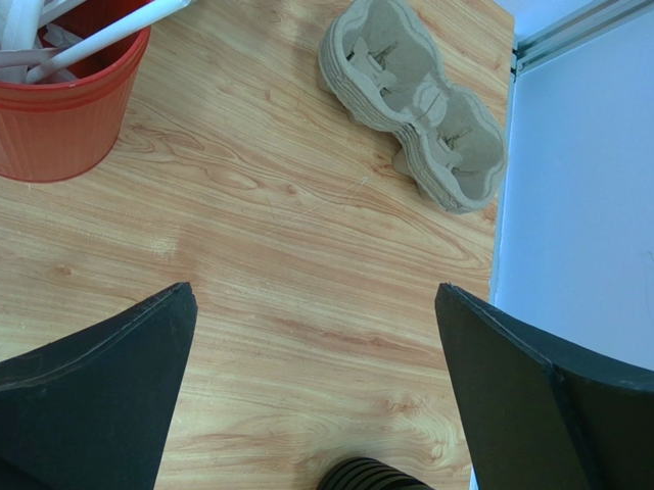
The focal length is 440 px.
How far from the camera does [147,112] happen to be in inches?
12.76

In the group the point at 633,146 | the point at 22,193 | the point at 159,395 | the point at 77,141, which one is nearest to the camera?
the point at 159,395

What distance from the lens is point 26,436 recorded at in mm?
64

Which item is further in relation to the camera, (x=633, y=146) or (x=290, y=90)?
(x=633, y=146)

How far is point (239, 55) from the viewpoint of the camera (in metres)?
0.368

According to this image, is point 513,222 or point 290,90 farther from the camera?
point 513,222

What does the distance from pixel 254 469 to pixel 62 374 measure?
1.004ft

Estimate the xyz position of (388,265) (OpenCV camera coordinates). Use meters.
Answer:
(0.060, 0.020, 0.428)

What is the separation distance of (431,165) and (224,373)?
0.791 ft

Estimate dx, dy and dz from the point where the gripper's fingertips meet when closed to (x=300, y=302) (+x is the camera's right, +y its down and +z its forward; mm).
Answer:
(-19, 32, 225)

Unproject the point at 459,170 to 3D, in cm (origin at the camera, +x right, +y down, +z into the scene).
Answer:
(13.4, -7.5, 44.7)

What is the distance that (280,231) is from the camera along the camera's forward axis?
0.371 metres

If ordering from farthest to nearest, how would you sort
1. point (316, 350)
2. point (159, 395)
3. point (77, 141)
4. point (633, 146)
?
point (633, 146) > point (316, 350) > point (77, 141) > point (159, 395)

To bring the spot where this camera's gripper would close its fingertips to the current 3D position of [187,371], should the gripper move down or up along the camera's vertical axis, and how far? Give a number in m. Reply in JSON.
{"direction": "down", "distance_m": 0.076}

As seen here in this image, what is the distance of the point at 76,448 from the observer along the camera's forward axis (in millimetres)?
77

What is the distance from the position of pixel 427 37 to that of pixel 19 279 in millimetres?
373

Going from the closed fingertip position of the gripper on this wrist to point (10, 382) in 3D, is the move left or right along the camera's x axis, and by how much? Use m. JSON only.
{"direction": "left", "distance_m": 0.046}

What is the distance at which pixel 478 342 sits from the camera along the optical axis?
0.369 feet

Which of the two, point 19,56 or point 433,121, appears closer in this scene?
point 19,56

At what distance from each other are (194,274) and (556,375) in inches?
11.41

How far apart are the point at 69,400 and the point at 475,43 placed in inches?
22.62

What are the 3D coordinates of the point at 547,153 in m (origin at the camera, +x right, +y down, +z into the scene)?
(0.278, -0.116, 0.558)

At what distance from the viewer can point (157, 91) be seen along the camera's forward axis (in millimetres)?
329

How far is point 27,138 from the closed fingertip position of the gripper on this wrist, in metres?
0.160

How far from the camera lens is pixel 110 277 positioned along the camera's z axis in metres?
0.301

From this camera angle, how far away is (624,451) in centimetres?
6.0

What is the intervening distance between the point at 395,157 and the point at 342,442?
0.270 meters
